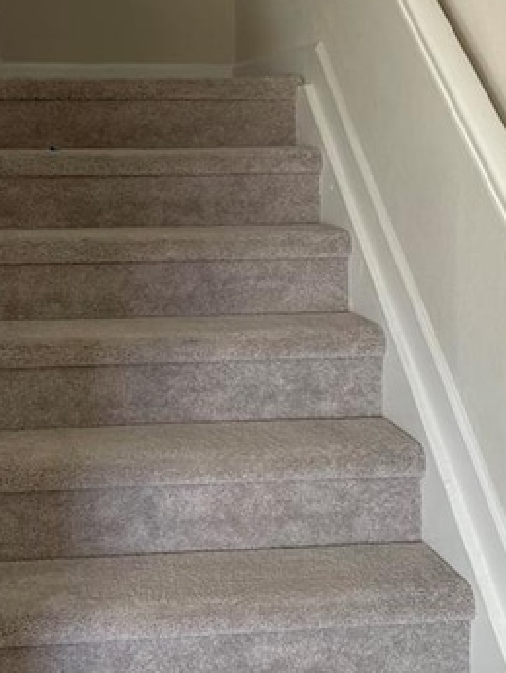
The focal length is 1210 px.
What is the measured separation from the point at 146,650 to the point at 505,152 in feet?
3.33

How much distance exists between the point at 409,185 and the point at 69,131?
106cm

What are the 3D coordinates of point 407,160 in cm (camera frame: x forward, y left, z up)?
(247, -32, 36)

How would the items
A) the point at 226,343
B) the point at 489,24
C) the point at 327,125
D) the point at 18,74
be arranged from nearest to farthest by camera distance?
the point at 489,24
the point at 226,343
the point at 327,125
the point at 18,74

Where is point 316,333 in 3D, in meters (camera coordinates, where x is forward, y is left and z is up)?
(2.58, -0.13, 0.01)

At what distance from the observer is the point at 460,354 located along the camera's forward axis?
2.25 m

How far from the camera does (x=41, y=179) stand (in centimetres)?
284

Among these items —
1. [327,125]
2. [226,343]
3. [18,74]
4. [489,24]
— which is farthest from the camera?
[18,74]

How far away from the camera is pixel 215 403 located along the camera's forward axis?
99.8 inches

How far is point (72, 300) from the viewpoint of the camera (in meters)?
2.66

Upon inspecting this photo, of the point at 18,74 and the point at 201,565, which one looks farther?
the point at 18,74

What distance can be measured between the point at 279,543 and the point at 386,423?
0.37m

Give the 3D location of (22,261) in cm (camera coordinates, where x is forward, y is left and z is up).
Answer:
(261, 50, 16)

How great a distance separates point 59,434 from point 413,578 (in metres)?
0.72

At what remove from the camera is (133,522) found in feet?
7.54

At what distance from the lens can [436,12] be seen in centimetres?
214

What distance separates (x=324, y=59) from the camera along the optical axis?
3.06 meters

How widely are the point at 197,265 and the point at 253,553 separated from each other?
0.69 meters

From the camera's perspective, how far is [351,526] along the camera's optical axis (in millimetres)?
2404

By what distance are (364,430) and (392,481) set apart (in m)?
0.15

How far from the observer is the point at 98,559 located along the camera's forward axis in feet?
7.52

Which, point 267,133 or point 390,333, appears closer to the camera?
point 390,333

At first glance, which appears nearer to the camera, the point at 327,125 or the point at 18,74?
the point at 327,125
